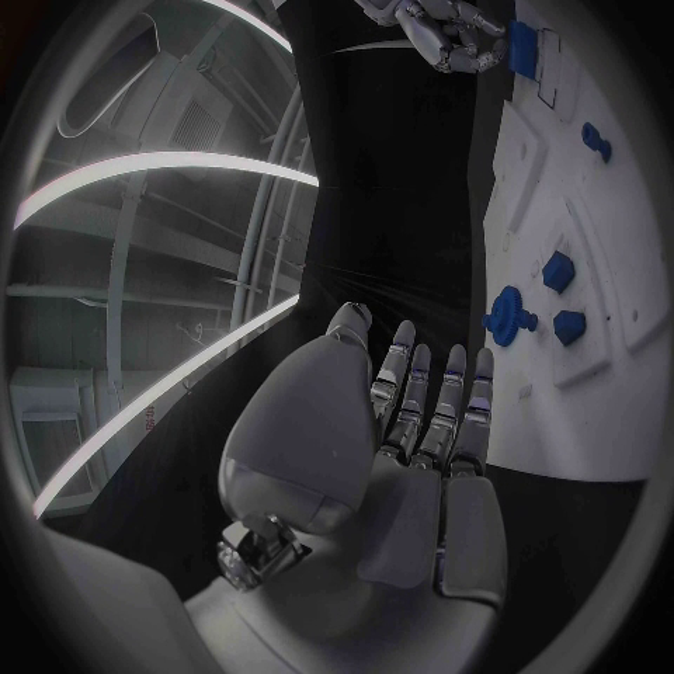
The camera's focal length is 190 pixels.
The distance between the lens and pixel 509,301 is 0.16 m.
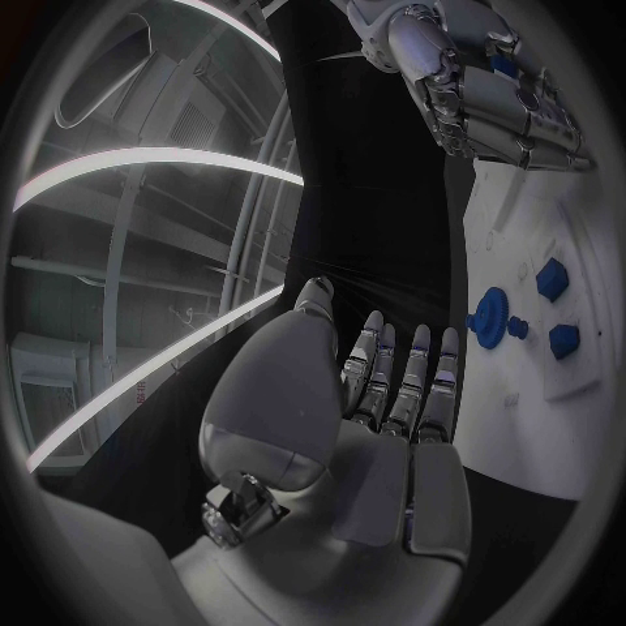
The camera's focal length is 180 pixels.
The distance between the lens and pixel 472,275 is 0.21 m.
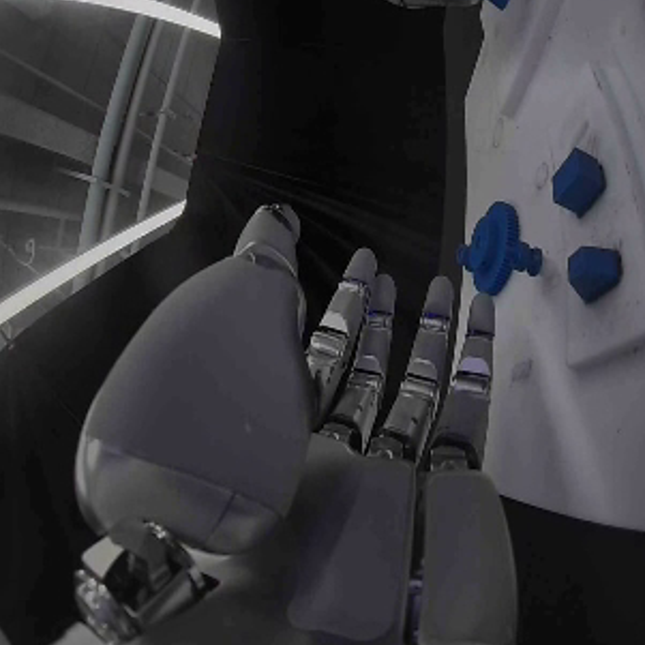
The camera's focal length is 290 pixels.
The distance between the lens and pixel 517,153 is 0.18 m.
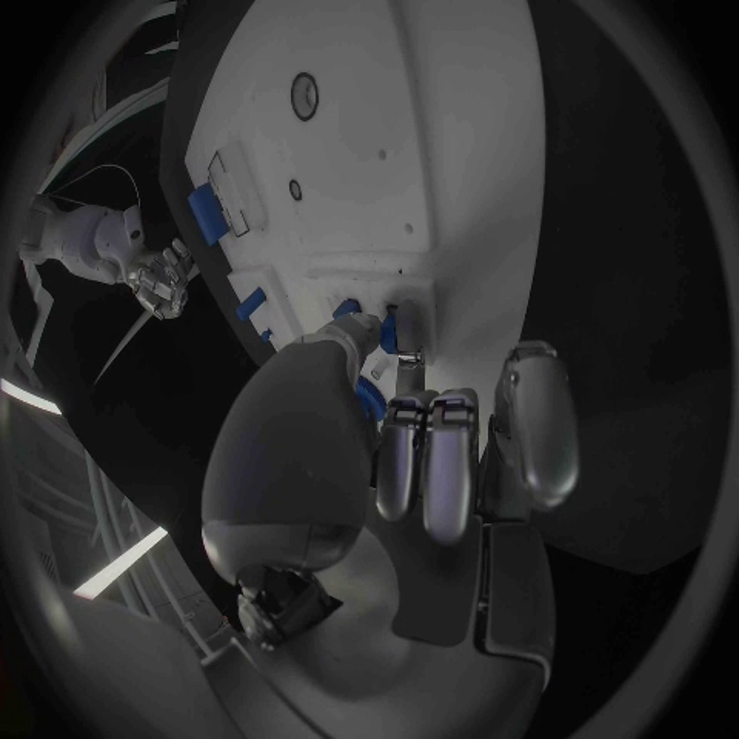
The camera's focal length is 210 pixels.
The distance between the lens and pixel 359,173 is 0.09 m.
